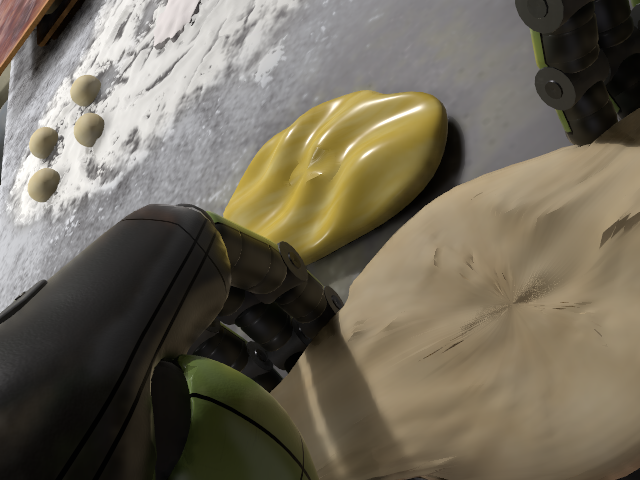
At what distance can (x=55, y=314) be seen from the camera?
91 millimetres

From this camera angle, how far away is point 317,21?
36.1cm

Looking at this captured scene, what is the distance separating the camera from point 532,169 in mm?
168

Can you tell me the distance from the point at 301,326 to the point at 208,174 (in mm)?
210

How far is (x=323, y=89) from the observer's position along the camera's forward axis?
32.9 cm

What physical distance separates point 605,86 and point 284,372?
181 mm

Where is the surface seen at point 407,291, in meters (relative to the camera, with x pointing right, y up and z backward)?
(0.028, -0.016, -0.171)

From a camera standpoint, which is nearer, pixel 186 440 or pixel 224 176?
pixel 186 440

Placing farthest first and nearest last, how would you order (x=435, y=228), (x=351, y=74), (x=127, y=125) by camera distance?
(x=127, y=125) > (x=351, y=74) > (x=435, y=228)

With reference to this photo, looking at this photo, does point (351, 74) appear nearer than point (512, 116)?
No

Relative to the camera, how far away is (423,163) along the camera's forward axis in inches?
9.44

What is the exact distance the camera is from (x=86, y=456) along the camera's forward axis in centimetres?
7.4

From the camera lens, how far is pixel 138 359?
0.298ft

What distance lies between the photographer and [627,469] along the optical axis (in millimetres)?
133

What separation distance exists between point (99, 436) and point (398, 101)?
8.60 inches

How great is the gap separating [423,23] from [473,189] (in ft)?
0.504

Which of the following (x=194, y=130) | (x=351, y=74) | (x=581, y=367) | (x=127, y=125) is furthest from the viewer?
(x=127, y=125)

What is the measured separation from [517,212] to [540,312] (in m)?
0.031

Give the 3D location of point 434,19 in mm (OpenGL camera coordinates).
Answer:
(61, 118, -290)

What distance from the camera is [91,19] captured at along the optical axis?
0.702m

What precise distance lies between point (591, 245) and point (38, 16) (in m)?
0.774

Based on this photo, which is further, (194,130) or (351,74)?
(194,130)

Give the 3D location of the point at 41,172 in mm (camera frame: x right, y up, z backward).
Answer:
(-279, 68, -543)
